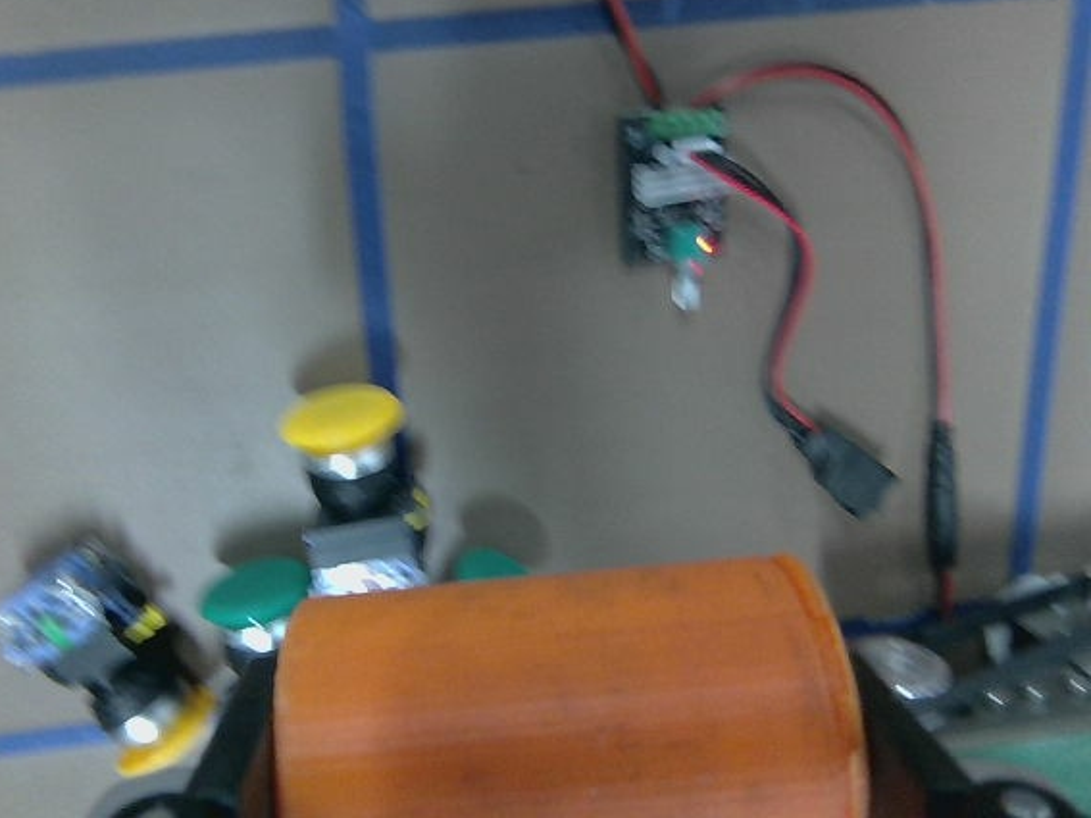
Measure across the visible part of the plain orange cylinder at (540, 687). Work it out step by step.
Real size ≈ 7.3 cm
Opposite edges: (276, 687), (853, 687)
Size in the image = 853 - 276 = 577 px
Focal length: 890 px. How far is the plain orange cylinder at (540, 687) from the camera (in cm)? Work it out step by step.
Distance = focal length * real size / size in the image = 890 * 7.3 / 577 = 11.3 cm
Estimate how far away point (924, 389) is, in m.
0.33
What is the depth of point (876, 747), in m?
0.11
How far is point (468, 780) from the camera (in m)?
0.11
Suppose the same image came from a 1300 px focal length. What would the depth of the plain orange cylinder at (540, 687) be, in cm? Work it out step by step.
Distance = focal length * real size / size in the image = 1300 * 7.3 / 577 = 16.4 cm
